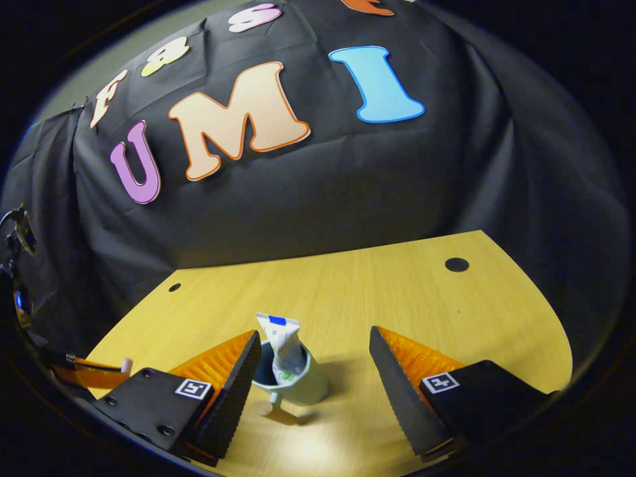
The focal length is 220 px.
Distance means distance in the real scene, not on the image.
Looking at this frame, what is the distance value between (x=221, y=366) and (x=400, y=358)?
9.9cm

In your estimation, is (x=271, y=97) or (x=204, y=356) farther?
(x=271, y=97)

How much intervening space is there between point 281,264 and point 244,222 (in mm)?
172

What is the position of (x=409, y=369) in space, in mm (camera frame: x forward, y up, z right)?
(82, -76, 47)

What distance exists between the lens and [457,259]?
377 mm

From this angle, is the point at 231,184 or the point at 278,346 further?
the point at 231,184

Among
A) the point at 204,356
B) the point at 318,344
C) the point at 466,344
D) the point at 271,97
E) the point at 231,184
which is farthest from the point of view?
the point at 231,184

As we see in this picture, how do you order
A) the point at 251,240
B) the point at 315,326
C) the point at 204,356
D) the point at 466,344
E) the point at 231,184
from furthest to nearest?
the point at 251,240, the point at 231,184, the point at 315,326, the point at 466,344, the point at 204,356

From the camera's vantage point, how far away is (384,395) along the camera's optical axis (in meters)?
0.173

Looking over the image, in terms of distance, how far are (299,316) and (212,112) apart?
607 millimetres

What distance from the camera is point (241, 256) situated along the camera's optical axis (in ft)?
2.080

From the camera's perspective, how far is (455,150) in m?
0.405

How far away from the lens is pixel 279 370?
173mm

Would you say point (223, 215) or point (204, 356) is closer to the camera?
point (204, 356)

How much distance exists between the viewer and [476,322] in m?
0.220

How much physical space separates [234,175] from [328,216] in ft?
0.914

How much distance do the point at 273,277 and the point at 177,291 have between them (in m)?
0.369

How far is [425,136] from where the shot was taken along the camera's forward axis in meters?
0.402

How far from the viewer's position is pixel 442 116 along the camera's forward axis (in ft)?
1.214

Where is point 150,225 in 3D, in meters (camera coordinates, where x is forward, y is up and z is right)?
(0.608, 0.060, -0.625)

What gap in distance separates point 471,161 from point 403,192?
0.228m

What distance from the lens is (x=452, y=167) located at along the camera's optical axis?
426mm

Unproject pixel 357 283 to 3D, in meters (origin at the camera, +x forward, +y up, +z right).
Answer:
(0.411, -0.101, 0.079)
